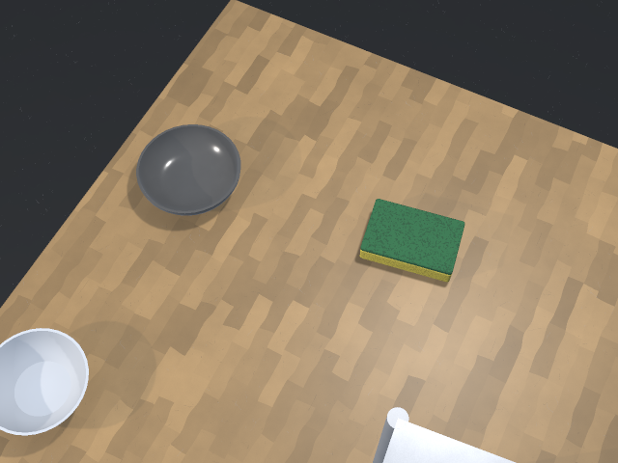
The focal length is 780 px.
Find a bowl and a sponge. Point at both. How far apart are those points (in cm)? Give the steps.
Bowl: at (40, 380), depth: about 87.7 cm
Sponge: at (412, 239), depth: about 92.7 cm
Offset across the image: about 45.5 cm
Depth offset = 92.7 - 87.7 = 5.0 cm
Total distance = sqrt(offset across the image^2 + depth offset^2) = sqrt(45.5^2 + 5.0^2) = 45.8 cm
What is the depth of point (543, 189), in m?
0.988
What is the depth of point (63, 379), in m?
0.877
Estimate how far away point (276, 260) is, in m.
0.947
